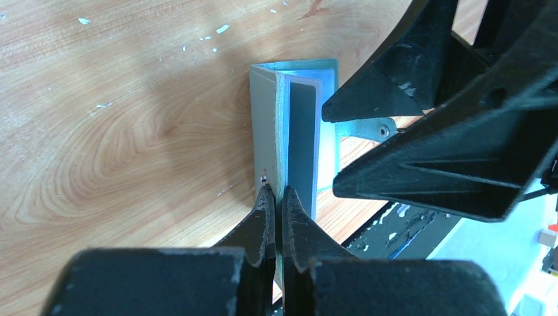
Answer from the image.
Compute the depth of the spot at pixel (231, 39) in camera coordinates. No need to be exact.
About 0.18 m
Compute the depth of the spot at pixel (81, 216) in camera coordinates. No need to be exact.
About 0.16 m
Compute the depth of the spot at pixel (91, 130) in camera coordinates. No need to be exact.
About 0.15 m
Compute the depth of the spot at pixel (471, 147) in camera coordinates. No need to be exact.
About 0.13 m
Compute the depth of the spot at pixel (535, 127) in camera coordinates. No need to be exact.
About 0.11 m
Compute the depth of the spot at pixel (208, 208) in camera coordinates. No need to be exact.
About 0.20 m
Depth to the spot at pixel (426, 237), please. No need to be exact.
About 0.37 m
